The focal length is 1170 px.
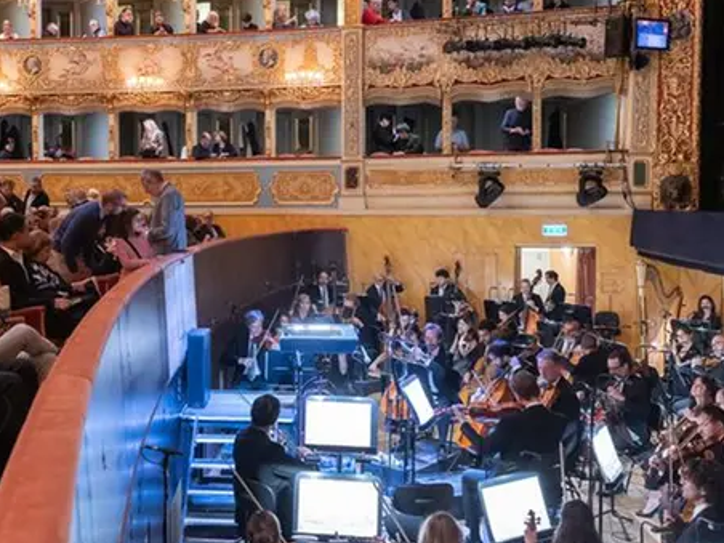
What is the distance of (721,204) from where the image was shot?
874 inches

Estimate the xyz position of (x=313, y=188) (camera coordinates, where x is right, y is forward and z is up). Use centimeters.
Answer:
(-99, 2364, 168)

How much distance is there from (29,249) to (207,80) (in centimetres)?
1622

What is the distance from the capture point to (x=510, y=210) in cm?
2279

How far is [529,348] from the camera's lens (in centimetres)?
1415

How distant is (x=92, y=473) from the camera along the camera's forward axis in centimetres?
302

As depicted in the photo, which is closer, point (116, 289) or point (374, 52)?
point (116, 289)

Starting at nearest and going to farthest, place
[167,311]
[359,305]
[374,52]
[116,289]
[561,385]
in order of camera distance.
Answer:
[116,289], [167,311], [561,385], [359,305], [374,52]

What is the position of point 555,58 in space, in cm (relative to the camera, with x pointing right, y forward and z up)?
(362, 2263, 402)

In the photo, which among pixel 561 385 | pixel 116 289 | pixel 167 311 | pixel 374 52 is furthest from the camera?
pixel 374 52

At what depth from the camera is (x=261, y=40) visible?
2373 centimetres

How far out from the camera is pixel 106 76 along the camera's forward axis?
24150mm

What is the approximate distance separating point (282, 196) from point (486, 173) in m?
4.12

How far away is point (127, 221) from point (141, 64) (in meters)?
15.0

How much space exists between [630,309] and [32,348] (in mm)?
17853

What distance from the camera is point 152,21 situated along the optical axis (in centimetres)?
2505

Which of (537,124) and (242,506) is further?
(537,124)

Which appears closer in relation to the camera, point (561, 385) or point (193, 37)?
point (561, 385)

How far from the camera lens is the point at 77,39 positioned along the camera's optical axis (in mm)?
24131

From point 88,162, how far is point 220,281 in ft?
37.9

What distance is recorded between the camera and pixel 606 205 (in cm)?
2242

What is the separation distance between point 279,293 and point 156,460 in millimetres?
11365

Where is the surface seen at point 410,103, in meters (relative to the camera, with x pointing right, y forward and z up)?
(0.98, 24.03, 3.41)
